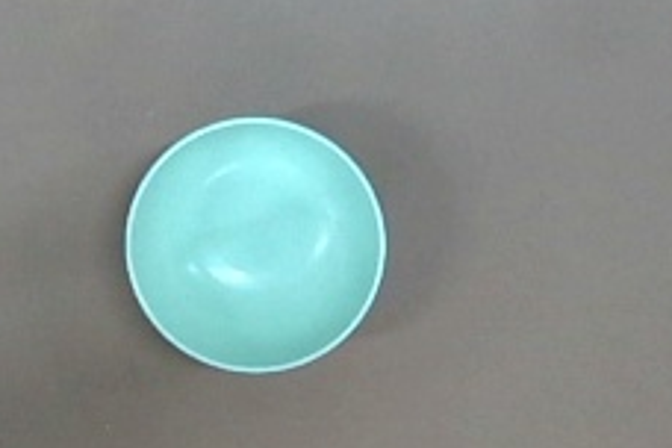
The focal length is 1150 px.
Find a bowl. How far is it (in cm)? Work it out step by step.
Position in the image: (257, 225)
Endpoints: (125, 246), (384, 246)
Span in pixels = 384 - 125 = 259 px
Physical span ≈ 13.9 cm
Distance = focal length * physical span / span in pixels = 1150 * 13.9 / 259 = 61.7 cm
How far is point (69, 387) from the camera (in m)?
0.65
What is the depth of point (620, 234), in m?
0.64
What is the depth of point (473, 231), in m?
0.64
